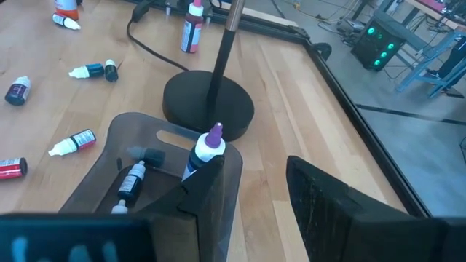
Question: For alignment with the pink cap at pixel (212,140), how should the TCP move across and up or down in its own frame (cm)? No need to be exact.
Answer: Shift 3cm left and 3cm down.

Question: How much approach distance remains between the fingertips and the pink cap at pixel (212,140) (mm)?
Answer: 101mm ahead.

